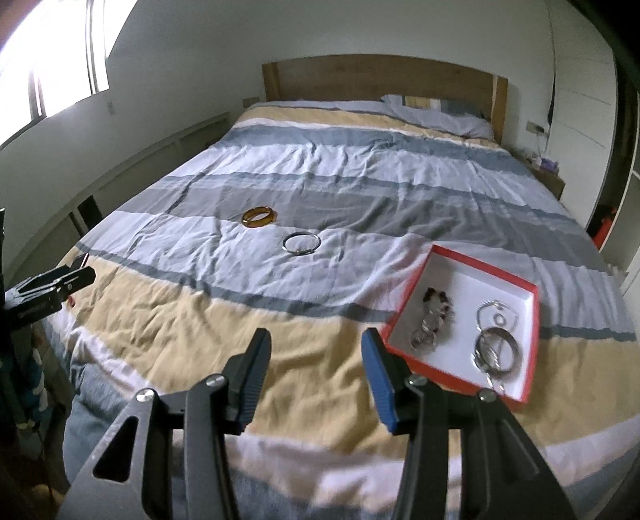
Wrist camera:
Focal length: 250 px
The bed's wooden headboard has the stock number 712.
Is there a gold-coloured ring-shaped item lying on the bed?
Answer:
Yes, a gold-coloured ring-shaped item is lying on the bed.
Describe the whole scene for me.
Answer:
A bed with a striped cover in grey, white and yellow fills most of a bedroom with white walls and a window on the left. Two bangle-like rings, one gold-coloured and one silver-coloured, lie on the bed near a shallow red-edged box holding more jewellery. Black gripper jaws reach in from the bottom of the view.
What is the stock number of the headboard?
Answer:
The headboard's stock number is 712.
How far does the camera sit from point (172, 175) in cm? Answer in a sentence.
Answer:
That's 83.5 cm.
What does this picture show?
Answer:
It shows robot grippers over a striped bed on which bangle-like jewellery and a shallow box of more jewellery are laid out.
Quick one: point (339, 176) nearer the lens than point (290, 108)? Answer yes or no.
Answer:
yes
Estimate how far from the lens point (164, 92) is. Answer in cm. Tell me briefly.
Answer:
Close to 111.1 cm.
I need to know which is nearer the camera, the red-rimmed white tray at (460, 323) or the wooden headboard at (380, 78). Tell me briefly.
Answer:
the red-rimmed white tray
